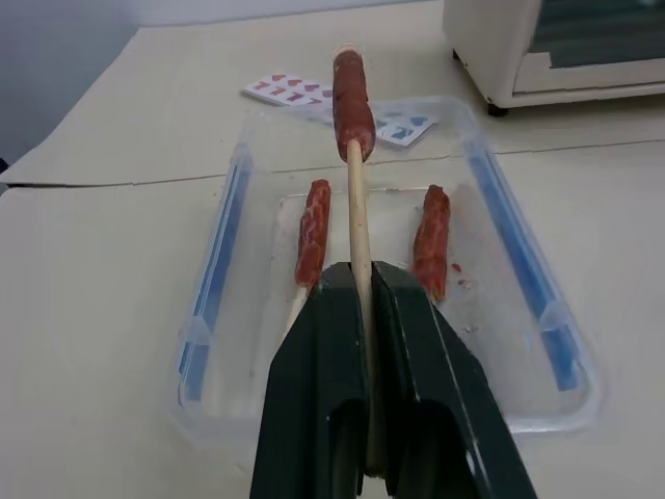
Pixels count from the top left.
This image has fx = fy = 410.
The estimated distance from the point at column 340, row 297 to the skewer at column 360, row 244 is 2.5 centimeters.
Between the point at column 313, row 221 and the point at column 408, row 121, the distance is 16.9 centimeters.
A string stretched from the point at column 529, row 78 to the point at column 271, row 232 would measure 21.8 centimeters.
The camera depth at the point at column 313, row 221 is 23.3 centimeters.
